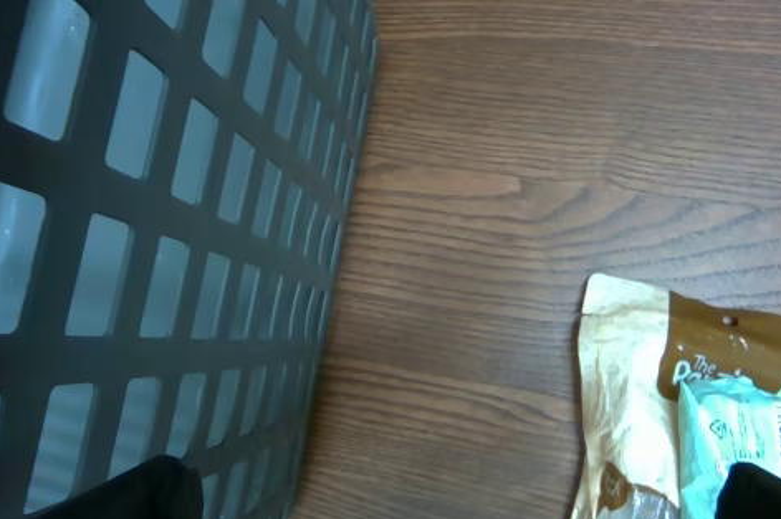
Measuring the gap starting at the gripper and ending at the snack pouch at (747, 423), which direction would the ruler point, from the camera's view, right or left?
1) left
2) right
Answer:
2)
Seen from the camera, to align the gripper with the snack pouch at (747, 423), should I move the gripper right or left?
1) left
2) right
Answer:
2)
